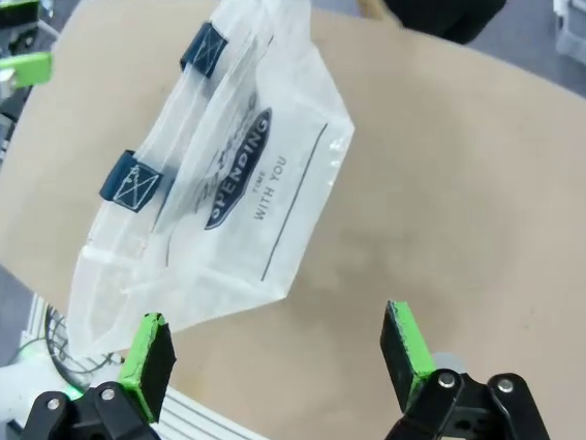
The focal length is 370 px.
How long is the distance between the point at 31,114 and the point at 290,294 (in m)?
0.65

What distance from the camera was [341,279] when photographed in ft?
1.51

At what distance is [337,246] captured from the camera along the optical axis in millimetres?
466

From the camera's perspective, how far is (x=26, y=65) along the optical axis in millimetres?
179

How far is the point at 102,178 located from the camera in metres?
0.56

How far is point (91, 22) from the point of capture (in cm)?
62.8

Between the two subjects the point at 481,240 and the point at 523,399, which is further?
the point at 481,240

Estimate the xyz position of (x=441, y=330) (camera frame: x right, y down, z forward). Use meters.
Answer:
(0.185, 0.135, 0.426)

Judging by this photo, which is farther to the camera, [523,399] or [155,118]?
[155,118]

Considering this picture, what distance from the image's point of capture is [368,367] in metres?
0.44

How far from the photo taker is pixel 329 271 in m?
0.46

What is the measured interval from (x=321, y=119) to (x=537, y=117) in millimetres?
303

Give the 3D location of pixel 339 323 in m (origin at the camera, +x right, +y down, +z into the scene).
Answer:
(0.058, 0.128, 0.454)

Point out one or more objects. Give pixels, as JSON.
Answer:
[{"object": "bag", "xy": [230, 174]}]

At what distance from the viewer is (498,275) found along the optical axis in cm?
41.9

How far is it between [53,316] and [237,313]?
487 mm

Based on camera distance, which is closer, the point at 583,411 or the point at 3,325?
the point at 583,411

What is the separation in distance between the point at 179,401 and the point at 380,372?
362 millimetres
